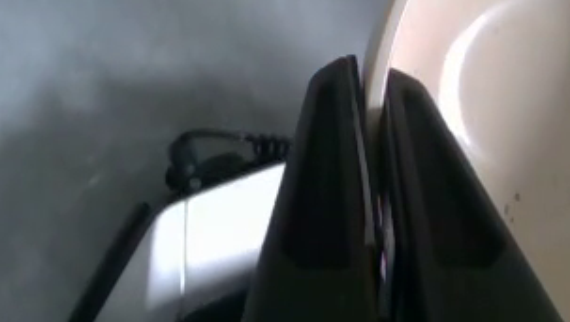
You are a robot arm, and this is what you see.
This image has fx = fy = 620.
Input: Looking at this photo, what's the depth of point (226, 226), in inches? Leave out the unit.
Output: 21.5
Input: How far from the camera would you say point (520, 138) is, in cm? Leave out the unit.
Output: 16.4
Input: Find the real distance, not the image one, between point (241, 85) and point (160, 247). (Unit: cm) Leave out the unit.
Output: 32.9
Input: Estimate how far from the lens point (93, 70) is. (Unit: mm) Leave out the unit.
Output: 721
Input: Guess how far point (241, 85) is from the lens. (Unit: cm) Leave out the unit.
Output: 80.0
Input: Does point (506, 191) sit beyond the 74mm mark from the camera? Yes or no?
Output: Yes
